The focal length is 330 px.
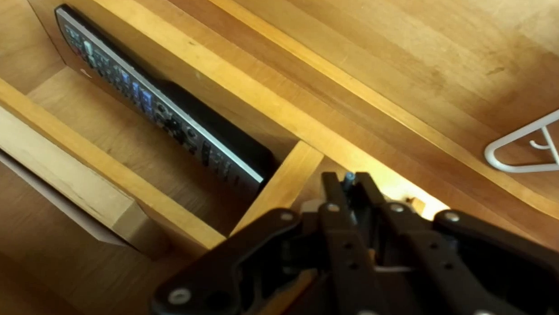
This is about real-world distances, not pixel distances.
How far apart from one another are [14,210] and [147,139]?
0.403 ft

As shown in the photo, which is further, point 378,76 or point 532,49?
point 378,76

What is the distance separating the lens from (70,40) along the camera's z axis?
249 millimetres

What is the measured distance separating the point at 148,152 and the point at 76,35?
0.404 feet

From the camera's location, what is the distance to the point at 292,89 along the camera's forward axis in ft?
1.292

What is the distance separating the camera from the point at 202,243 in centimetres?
16.8

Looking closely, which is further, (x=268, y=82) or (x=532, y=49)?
(x=268, y=82)

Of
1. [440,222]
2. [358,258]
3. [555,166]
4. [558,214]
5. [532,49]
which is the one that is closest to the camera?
[358,258]

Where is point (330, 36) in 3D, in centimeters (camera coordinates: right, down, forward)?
(5.3, -12.5, 34.3)

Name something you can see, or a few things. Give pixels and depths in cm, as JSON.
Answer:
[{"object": "upright panel", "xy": [282, 182], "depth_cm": 18.8}, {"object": "remote", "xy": [160, 114], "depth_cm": 24.0}, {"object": "slim pen", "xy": [349, 177], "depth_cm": 16.7}]

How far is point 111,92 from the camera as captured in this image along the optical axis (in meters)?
0.336

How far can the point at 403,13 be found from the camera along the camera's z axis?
0.282 metres

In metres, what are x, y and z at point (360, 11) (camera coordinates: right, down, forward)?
(0.074, -0.134, 0.302)

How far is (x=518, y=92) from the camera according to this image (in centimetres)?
27.6

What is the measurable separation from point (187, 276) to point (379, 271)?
5.4 centimetres

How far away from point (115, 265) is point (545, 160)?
0.398 metres

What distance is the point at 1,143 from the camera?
0.633 feet

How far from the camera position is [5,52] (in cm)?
28.9
